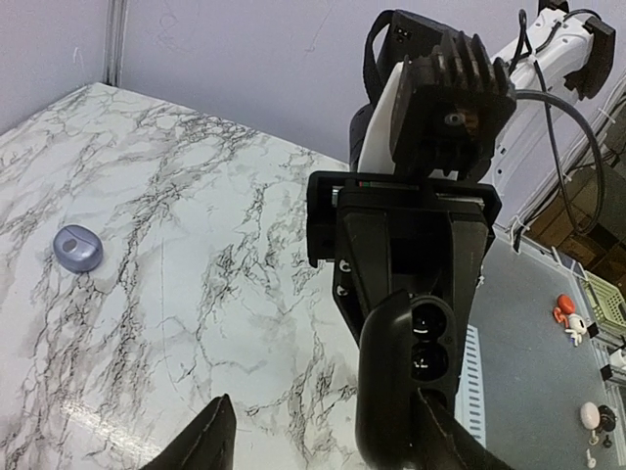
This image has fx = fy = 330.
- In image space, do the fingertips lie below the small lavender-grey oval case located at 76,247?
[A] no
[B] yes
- B
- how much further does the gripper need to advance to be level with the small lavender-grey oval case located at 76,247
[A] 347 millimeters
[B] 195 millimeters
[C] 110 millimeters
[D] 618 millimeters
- B
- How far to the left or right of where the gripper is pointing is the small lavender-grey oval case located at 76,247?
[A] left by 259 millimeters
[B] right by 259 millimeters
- A
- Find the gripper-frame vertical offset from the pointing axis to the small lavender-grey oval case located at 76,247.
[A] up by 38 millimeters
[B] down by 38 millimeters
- B
